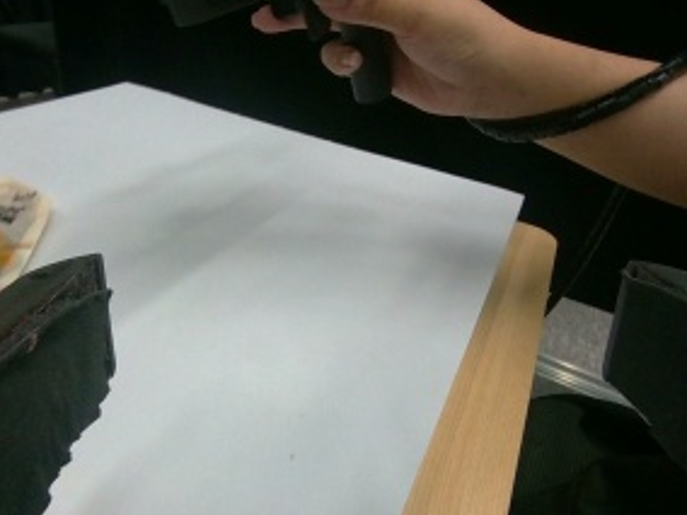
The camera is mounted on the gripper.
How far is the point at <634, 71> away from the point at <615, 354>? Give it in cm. 26.2 cm
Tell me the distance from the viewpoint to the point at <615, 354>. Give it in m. 0.095 m
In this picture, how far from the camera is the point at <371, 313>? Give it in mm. 328 mm
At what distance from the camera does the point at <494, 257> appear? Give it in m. 0.417 m
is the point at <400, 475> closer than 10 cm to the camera no
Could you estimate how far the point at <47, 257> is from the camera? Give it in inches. 12.5 in
